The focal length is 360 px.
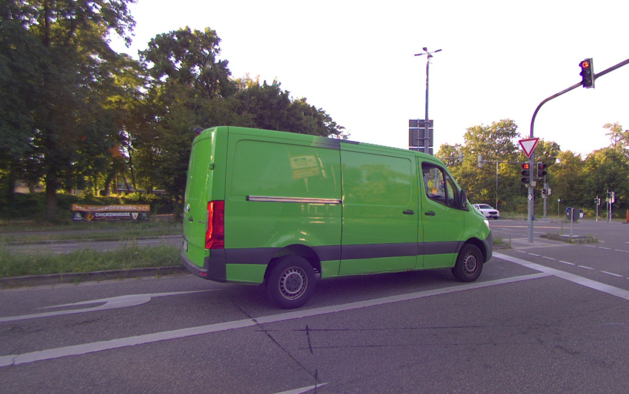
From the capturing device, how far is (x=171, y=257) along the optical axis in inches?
283

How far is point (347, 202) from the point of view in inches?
212

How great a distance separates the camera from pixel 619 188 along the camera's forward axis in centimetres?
5410

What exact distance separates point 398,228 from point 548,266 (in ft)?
15.0

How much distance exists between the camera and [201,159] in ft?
15.4

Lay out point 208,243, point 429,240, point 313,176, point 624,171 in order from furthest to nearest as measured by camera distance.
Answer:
point 624,171
point 429,240
point 313,176
point 208,243

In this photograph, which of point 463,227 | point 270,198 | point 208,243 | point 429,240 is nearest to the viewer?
point 208,243

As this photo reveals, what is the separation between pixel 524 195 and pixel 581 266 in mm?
66398

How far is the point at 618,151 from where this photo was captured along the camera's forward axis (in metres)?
75.9

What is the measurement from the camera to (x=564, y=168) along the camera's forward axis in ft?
207

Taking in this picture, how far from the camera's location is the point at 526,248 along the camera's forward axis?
11.2 m

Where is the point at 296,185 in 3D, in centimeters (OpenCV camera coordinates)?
(-25, -15, 498)

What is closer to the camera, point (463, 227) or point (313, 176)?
point (313, 176)

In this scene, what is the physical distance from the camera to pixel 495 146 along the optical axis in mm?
77841

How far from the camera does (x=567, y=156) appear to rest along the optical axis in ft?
203

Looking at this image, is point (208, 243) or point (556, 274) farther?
point (556, 274)

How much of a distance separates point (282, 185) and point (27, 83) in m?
18.2

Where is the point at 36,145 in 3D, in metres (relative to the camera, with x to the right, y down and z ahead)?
(-14.80, -2.66, 20.16)

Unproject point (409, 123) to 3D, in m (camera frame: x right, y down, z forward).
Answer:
(8.55, -6.35, 32.37)

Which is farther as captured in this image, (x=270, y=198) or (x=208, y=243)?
(x=270, y=198)

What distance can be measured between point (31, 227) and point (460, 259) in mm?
19744

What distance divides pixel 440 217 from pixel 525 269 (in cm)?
290

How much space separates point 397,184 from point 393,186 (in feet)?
0.38
